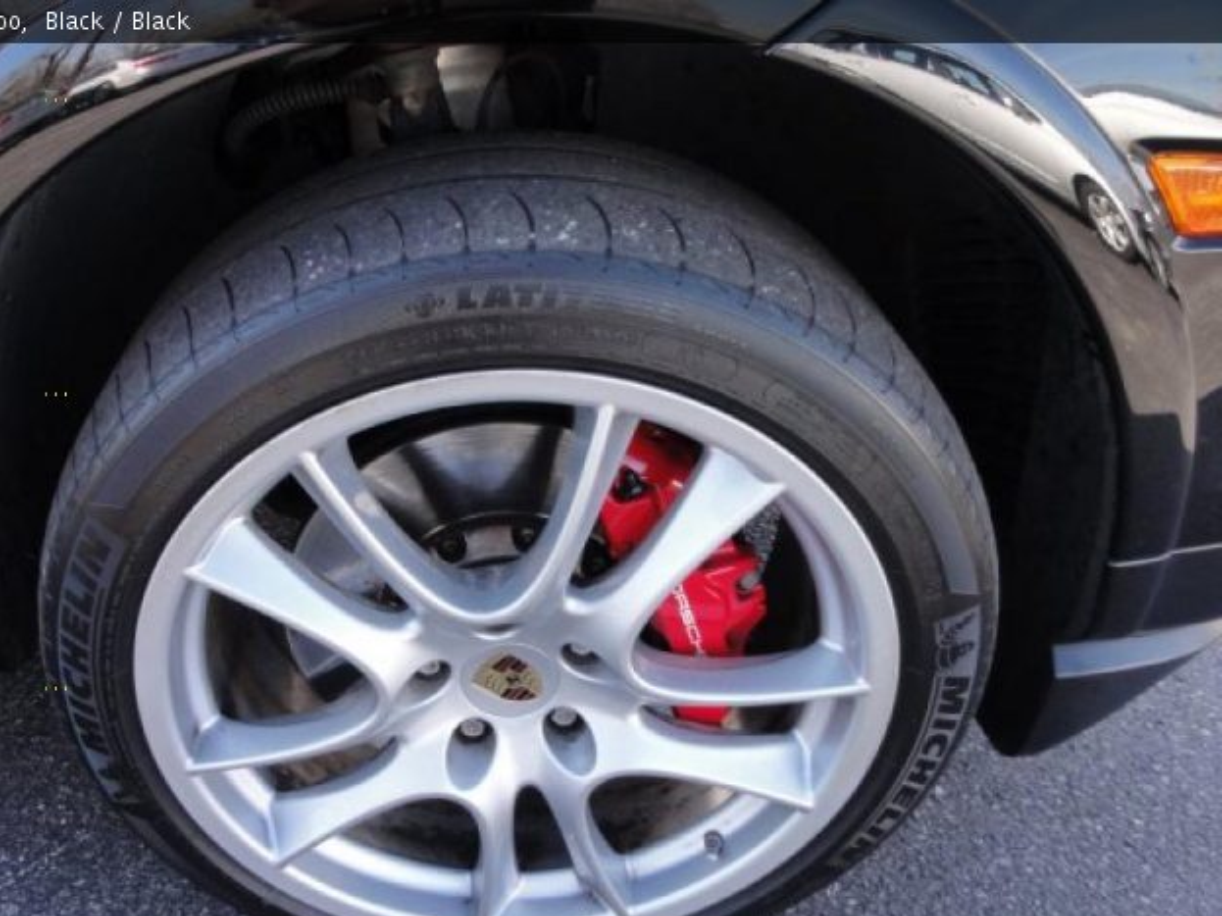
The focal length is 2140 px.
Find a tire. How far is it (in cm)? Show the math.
Location: (495, 379)
Opposite edges: (48, 567), (989, 552)
Size in the image = √((989 - 48)² + (567 - 552)²) = 941 px
Real size ≈ 72.0 cm
Distance = focal length × real size / size in the image = 2140 × 72.0 / 941 = 163.7 cm
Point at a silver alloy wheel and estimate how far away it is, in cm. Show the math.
Location: (516, 681)
Opposite edges: (140, 693), (893, 669)
Size in the image = √((893 - 140)² + (693 - 669)²) = 753 px
Real size ≈ 59.9 cm
Distance = focal length × real size / size in the image = 2140 × 59.9 / 753 = 170.2 cm
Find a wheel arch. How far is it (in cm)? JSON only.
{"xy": [48, 216], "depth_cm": 165.6}
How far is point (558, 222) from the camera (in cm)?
152.1
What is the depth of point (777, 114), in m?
1.683
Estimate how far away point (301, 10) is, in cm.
143.0
